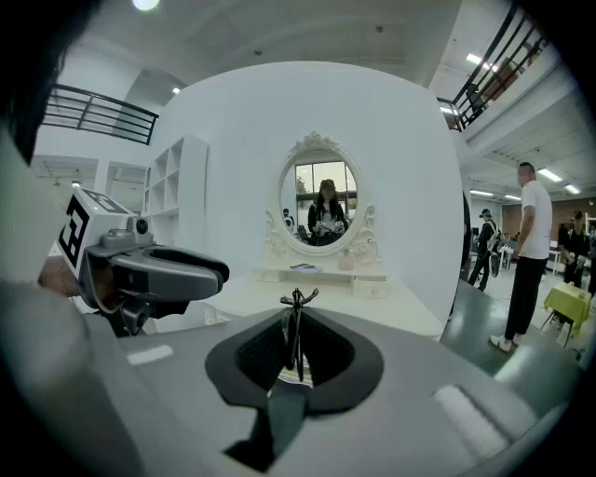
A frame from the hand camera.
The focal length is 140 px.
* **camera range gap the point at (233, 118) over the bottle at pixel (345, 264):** 31.0 centimeters
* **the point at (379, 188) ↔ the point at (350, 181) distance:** 16.1 centimeters
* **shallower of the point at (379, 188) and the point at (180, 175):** the point at (379, 188)
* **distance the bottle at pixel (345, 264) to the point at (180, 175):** 133.3 centimeters
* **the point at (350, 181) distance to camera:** 72.1 centimeters
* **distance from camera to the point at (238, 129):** 94.6 centimeters
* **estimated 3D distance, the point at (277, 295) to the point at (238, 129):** 126.7 centimeters
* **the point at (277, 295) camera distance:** 61.3 centimeters
